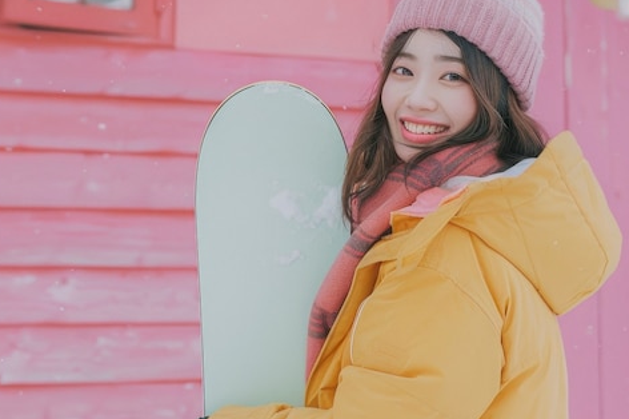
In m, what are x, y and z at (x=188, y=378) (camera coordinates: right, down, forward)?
(-0.36, 0.48, 1.91)

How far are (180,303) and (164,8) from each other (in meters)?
0.84

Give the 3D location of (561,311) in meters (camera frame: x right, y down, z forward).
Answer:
(0.38, 0.16, 1.00)

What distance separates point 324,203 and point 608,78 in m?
1.32

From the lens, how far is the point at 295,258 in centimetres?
142

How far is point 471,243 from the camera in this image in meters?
0.90

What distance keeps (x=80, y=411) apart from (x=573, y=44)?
1914 millimetres

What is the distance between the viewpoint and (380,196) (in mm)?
1165

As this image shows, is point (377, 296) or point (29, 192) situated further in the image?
point (29, 192)

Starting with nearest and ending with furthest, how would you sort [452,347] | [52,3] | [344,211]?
[452,347], [344,211], [52,3]

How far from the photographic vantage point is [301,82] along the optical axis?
1.98 meters

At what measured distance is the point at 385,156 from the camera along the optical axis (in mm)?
1244

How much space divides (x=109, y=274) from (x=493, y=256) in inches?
51.0

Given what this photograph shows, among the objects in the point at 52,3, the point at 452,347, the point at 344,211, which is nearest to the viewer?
the point at 452,347

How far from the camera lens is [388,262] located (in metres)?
1.00

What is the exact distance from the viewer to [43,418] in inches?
73.5

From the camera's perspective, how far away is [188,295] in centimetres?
192

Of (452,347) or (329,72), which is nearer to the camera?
(452,347)

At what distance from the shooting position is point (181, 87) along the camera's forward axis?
1.93 metres

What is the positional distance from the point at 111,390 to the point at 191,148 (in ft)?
2.34

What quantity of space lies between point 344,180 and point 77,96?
94 cm

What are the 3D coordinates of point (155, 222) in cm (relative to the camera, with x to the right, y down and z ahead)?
(-45, 4, 192)

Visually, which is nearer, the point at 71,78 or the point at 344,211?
the point at 344,211
